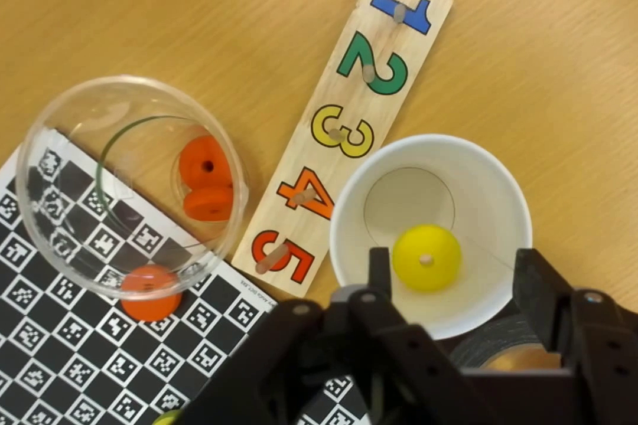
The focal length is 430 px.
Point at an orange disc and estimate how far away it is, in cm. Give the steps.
Position in the image: (204, 167)
Endpoints: (196, 138), (208, 186)
Apparent size = √((208 − 196)² + (186 − 138)²) = 49 px
Actual size ≈ 3.0 cm
Distance from the camera = focal length × actual size / apparent size = 430 × 3.0 / 49 = 26.3 cm
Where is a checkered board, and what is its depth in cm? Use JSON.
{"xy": [97, 368], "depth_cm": 29.0}
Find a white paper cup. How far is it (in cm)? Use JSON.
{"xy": [433, 180], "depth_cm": 28.3}
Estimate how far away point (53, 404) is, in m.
0.290
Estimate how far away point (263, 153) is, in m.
0.287
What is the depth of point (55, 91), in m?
0.282
